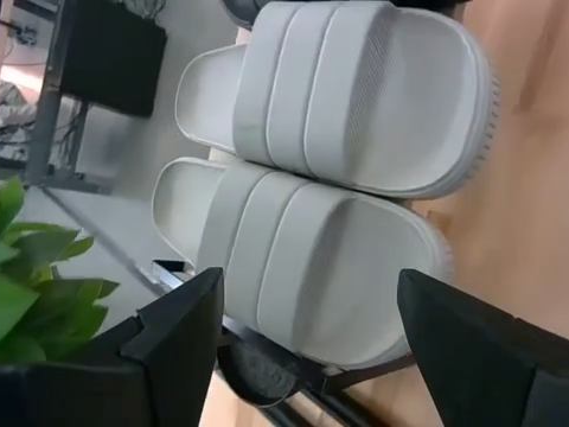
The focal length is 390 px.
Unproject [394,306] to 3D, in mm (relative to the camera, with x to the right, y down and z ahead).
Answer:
(52, 44, 184)

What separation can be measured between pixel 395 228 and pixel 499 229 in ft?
0.603

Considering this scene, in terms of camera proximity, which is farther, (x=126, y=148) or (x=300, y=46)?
(x=126, y=148)

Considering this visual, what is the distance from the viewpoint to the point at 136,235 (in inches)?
98.26

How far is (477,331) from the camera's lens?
0.071 m

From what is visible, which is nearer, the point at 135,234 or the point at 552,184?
the point at 552,184

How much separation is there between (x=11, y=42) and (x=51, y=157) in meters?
0.783

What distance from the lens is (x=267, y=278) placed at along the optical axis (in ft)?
0.661

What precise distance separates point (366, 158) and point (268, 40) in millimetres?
86

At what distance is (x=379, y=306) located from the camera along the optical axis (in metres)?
0.187

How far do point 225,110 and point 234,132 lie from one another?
0.076 meters

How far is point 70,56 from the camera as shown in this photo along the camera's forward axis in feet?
7.025

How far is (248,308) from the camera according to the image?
207 mm

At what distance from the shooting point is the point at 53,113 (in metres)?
2.481

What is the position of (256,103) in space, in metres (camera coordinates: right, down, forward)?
(-0.015, -0.059, 0.208)

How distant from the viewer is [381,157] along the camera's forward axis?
18.7cm

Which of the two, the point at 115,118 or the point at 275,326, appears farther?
the point at 115,118

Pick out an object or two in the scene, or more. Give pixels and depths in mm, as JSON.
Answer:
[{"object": "grey slides", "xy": [333, 248], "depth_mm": 190}]
